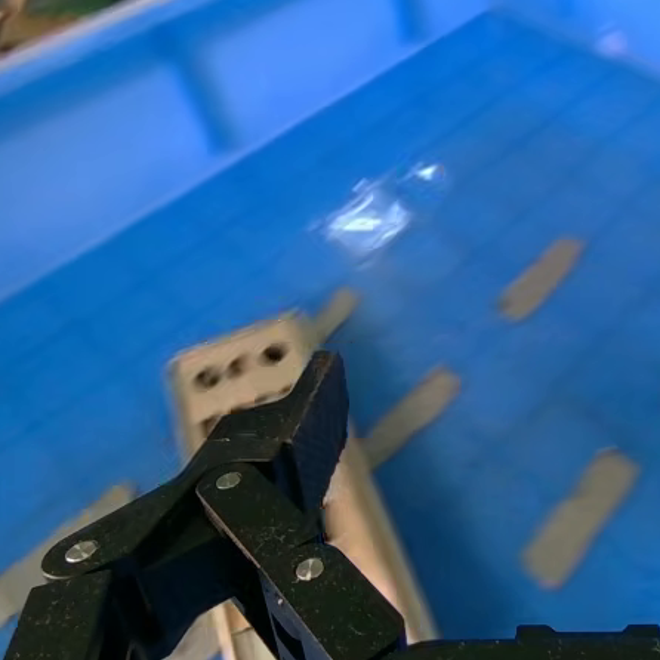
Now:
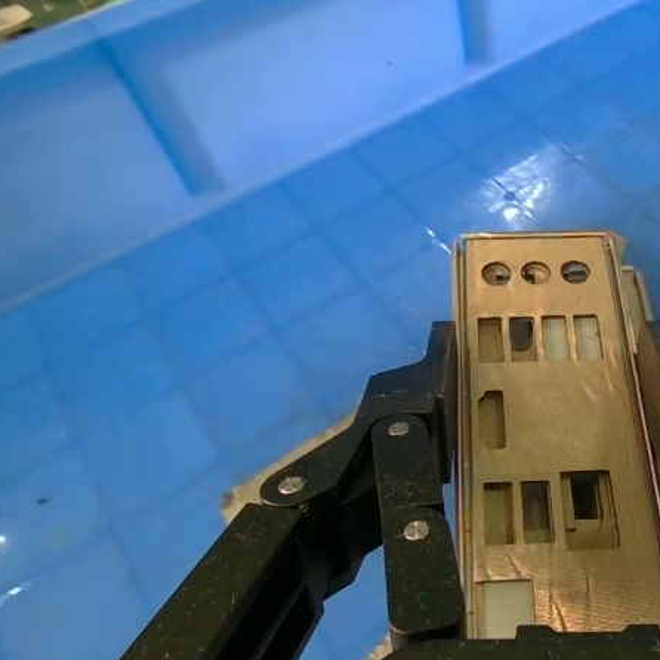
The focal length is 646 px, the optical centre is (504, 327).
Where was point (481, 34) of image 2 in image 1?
[226, 124]
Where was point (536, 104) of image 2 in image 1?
[283, 180]
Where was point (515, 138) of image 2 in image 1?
[263, 214]
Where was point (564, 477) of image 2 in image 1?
hidden
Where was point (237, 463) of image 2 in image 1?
out of view
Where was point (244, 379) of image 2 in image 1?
out of view
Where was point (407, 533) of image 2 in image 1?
on the gripper
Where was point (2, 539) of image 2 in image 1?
out of view
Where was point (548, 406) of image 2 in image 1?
hidden
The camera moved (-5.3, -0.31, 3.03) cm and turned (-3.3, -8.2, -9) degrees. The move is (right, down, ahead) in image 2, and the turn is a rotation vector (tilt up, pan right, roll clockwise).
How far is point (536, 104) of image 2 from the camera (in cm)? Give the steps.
In image 1: (283, 180)
Lens distortion: small
Without the rotation = (283, 180) rotated by (3.3, 8.2, 9) degrees = (407, 121)
Parallax in x = 407 - 536 = -129 px
Pixels from centre = 407 - 504 = -97 px
Depth = (focal length * move right - pixels from centre * move ahead) / parallax = (646 * (-5.3) - (-97) * 3.03) / (-129) = (-3423.8 - (-293.91)) / (-129) = -3129.89 / (-129) = 24.3 cm
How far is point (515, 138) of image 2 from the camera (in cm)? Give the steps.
In image 1: (263, 214)
Lens distortion: small
Without the rotation = (263, 214) rotated by (3.3, 8.2, 9) degrees = (383, 152)
Parallax in x = 383 - 515 = -132 px
Pixels from centre = 383 - 504 = -121 px
Depth = (focal length * move right - pixels from centre * move ahead) / parallax = (646 * (-5.3) - (-121) * 3.03) / (-132) = (-3423.8 - (-366.63)) / (-132) = -3057.17 / (-132) = 23.2 cm
